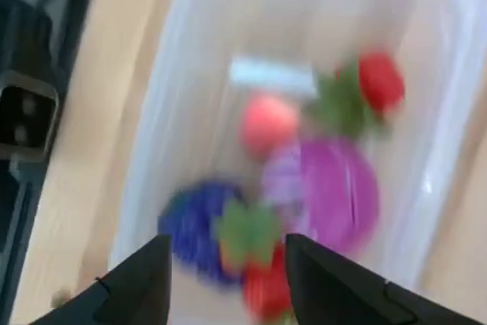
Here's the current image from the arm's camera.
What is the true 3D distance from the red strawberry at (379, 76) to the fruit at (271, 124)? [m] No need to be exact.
around 0.06 metres
